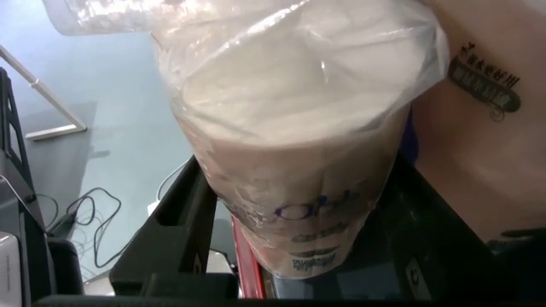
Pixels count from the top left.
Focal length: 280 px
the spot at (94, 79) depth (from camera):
5.8ft.
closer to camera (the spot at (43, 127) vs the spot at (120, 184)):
The spot at (120, 184).
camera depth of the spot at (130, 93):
5.5ft.
